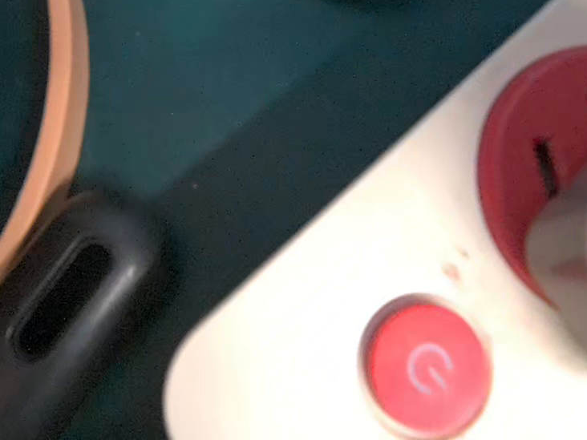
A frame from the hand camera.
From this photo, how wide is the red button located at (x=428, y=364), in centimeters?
Probably around 1.7 cm.
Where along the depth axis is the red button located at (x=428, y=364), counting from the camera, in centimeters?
Its depth is about 6.9 cm.
